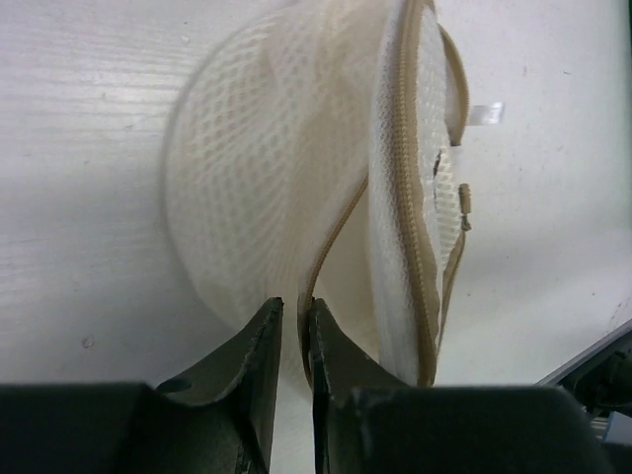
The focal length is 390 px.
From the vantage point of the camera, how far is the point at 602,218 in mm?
385

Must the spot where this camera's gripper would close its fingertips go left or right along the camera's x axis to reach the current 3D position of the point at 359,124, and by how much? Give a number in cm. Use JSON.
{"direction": "right", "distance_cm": 2.4}

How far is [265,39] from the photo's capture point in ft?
0.507

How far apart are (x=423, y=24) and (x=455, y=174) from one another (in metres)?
0.151

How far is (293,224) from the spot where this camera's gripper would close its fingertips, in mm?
38

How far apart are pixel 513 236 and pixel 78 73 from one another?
285 mm

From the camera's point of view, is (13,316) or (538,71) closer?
(13,316)

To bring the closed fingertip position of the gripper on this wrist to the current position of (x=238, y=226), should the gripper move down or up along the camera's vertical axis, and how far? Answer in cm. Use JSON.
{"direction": "up", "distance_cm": 3.0}

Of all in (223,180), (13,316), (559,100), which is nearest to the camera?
(13,316)

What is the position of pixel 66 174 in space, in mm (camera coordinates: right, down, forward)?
(-83, -21, 124)

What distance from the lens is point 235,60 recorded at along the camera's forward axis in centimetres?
15.0

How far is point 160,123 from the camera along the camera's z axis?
13.8 cm

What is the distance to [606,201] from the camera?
385 mm

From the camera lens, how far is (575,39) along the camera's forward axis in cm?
29.9

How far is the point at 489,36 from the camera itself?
0.237 m

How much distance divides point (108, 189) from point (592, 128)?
38.9cm

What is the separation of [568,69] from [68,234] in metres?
0.353

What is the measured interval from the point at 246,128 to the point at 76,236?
0.073 metres

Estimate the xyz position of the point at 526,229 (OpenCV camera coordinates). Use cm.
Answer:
(16.0, -0.8, 30.0)

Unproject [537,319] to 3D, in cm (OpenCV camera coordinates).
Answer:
(19.0, 7.0, 33.7)

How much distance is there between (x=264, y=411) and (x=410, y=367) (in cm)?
3.7

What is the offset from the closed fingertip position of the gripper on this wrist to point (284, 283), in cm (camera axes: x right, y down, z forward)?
(-0.9, -0.5, 2.5)

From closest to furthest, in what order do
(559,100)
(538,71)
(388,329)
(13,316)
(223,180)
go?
(388,329), (13,316), (223,180), (538,71), (559,100)

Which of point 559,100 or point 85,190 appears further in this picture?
point 559,100

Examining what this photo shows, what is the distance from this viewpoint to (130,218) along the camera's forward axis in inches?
5.40

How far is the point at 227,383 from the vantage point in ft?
0.237

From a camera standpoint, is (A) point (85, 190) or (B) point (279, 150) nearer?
(A) point (85, 190)
